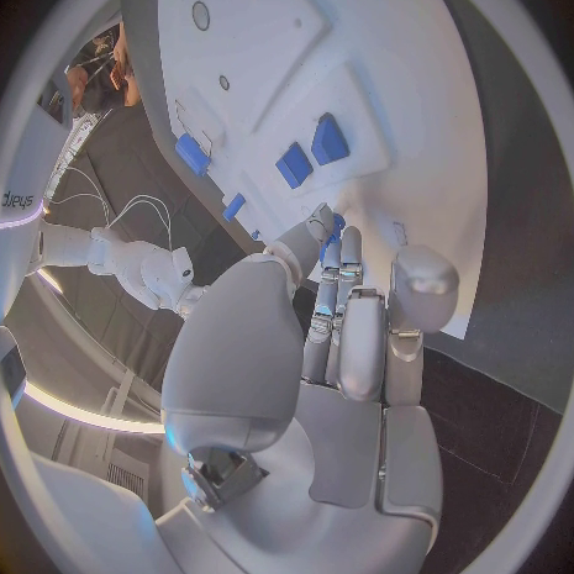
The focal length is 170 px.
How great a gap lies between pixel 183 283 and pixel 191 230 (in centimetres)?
104.6

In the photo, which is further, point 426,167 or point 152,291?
point 152,291

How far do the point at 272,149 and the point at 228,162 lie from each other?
111 mm

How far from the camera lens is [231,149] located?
179mm

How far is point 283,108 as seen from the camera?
0.302 feet

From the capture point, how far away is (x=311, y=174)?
0.118 meters

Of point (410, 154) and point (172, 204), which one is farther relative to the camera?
point (172, 204)

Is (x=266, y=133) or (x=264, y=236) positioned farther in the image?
(x=264, y=236)

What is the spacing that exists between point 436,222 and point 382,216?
39 mm

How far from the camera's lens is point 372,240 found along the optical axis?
0.131 metres

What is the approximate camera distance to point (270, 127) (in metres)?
0.114

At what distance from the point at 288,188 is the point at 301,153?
0.165ft

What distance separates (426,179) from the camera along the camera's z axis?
2.60 inches

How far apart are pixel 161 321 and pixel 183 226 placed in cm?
65.0

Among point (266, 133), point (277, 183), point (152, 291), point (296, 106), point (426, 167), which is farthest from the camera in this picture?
point (152, 291)

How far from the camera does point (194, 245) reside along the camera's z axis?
45.07 inches

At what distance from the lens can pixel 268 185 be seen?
0.178 metres

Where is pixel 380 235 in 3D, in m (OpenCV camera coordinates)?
(0.075, -0.033, 0.120)

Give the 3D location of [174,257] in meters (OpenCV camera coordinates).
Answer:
(-0.214, -0.045, 0.279)

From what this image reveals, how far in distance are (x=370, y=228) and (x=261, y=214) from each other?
6.59 inches

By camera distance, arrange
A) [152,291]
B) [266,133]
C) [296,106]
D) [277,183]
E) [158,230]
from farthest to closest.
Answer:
1. [158,230]
2. [152,291]
3. [277,183]
4. [266,133]
5. [296,106]

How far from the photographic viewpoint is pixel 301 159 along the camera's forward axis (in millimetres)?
107

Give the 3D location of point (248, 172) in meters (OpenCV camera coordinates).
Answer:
(-0.048, -0.113, 0.187)
